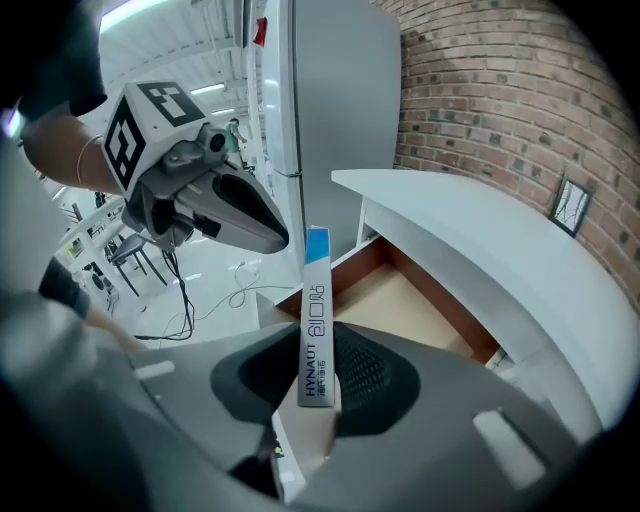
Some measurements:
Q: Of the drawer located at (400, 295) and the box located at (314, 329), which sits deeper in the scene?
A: I think the drawer.
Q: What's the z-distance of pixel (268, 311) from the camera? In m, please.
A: Its depth is about 0.272 meters.
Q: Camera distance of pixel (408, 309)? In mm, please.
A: The depth is 275 millimeters.
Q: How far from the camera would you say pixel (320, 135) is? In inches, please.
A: Somewhere near 18.7 inches.
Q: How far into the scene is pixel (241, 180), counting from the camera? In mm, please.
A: It's roughly 148 millimeters from the lens.
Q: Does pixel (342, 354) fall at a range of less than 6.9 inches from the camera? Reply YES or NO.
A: YES
